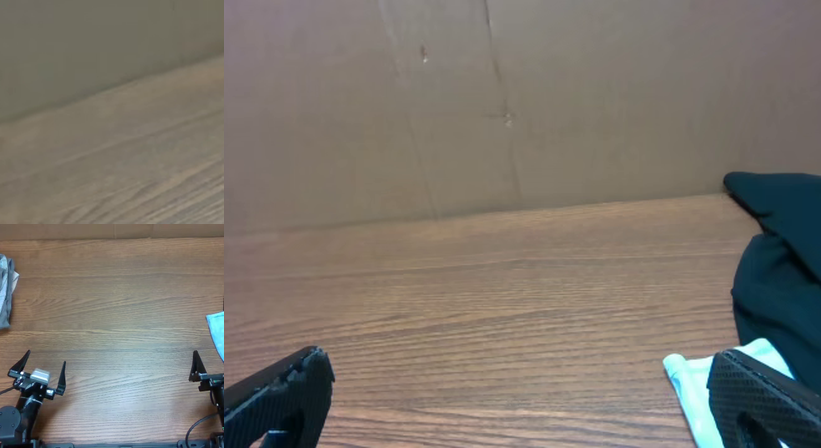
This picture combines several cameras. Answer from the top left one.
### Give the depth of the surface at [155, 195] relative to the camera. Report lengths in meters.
0.395 meters

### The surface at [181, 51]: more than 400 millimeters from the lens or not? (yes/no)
Yes

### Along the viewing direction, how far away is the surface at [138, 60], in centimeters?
64.1 centimeters

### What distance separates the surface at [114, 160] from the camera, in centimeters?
46.5 centimeters

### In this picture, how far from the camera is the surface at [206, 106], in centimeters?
52.0 centimeters

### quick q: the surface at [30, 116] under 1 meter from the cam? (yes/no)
Yes

